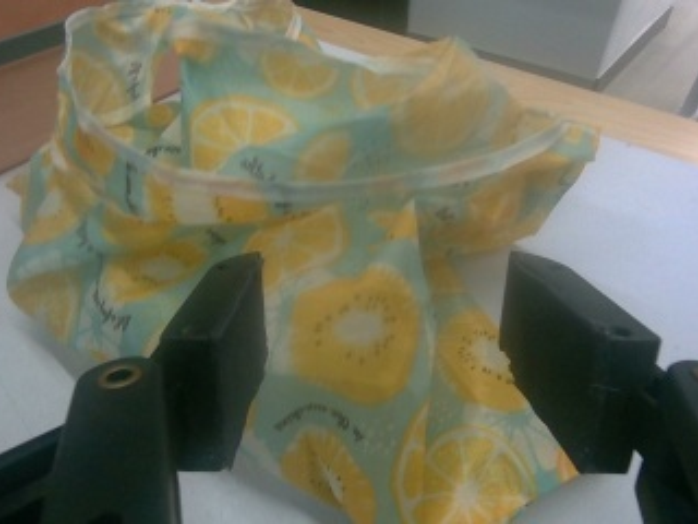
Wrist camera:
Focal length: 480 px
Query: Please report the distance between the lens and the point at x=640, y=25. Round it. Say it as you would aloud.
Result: One hundred sixty-nine centimetres
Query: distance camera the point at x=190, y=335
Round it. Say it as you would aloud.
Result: Seven centimetres
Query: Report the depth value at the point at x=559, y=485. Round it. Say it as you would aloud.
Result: Nineteen centimetres
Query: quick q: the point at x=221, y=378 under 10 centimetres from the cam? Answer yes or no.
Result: Yes
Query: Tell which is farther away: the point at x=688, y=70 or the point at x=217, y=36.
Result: The point at x=688, y=70
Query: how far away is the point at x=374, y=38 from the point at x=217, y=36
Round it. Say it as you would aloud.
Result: Forty centimetres
